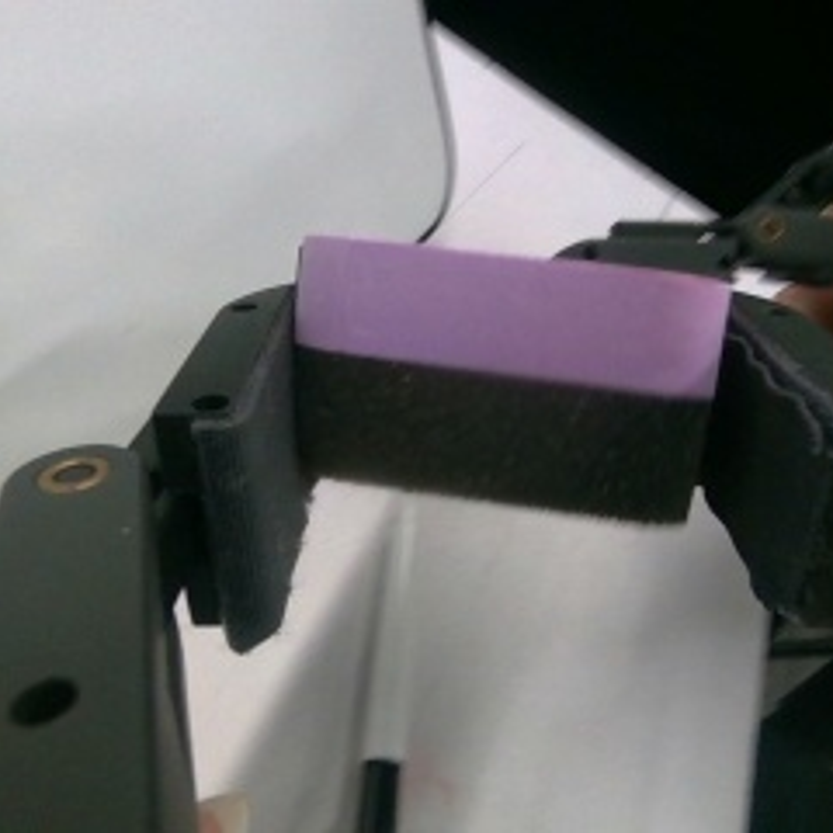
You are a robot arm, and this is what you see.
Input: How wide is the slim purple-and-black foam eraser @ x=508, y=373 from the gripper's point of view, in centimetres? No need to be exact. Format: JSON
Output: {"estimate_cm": 3}
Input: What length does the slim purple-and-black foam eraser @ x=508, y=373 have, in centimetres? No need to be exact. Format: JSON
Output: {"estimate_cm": 6}
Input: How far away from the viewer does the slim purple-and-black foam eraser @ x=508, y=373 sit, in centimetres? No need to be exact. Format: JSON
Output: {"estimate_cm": 10}
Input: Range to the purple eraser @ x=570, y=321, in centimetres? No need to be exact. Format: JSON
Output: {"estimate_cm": 10}
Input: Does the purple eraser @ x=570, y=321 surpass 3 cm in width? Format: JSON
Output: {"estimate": false}
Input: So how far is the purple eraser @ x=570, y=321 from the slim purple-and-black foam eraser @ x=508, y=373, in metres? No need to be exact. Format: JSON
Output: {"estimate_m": 0.01}
